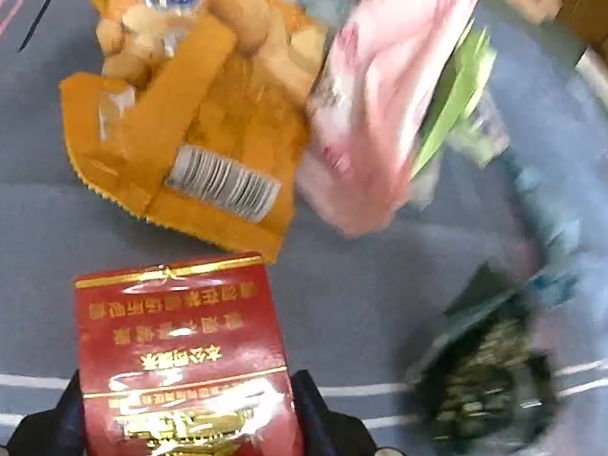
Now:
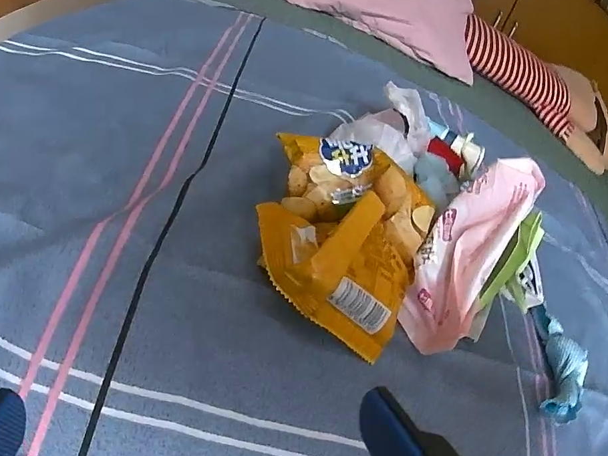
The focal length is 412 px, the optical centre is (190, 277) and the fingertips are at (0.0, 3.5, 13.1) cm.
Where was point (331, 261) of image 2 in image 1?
[148, 125]
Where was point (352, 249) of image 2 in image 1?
[189, 103]
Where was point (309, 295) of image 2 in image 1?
[131, 183]
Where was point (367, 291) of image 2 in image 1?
[231, 160]
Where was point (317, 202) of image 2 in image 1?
[143, 56]
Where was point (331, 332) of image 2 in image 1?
[186, 232]
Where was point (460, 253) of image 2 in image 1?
[375, 86]
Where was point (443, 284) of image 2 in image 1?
[359, 133]
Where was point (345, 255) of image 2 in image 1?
[177, 112]
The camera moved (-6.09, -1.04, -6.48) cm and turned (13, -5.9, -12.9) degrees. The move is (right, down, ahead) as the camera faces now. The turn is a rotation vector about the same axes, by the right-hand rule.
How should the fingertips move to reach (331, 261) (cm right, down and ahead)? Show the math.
Match in image 1: (148, 125)
Lens distortion: small
Without the rotation = (148, 125) rotated by (-13, 5.9, 12.9) degrees = (214, 224)
Disparity in x = 214 - 331 = -117 px
Pixels from centre = 214 - 190 = 24 px
Depth = (focal length * move right - pixels from centre * move ahead) / disparity = (412 * (-6.09) - 24 * (-6.48)) / (-117) = (-2509.08 - (-155.52)) / (-117) = -2353.56 / (-117) = 20.1 cm
Right of the camera ~ 7.2 cm
Down from the camera ~ -0.8 cm
From the fingertips = (right, down, depth) - fingertips = (7.2, -0.8, 20.1) - (0.0, 3.5, 13.1) = (7.2, -4.3, 7.0) cm
Would closing now pinch that exact spot? no
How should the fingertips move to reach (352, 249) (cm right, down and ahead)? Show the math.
Match in image 1: (189, 103)
Lens distortion: too large to triangulate
Depth ~ 19.8 cm
Right of the camera ~ 8.3 cm
Down from the camera ~ -1.4 cm
From the fingertips = (right, down, depth) - fingertips = (8.3, -1.4, 19.8) - (0.0, 3.5, 13.1) = (8.3, -4.9, 6.7) cm
Would closing now pinch that exact spot? no
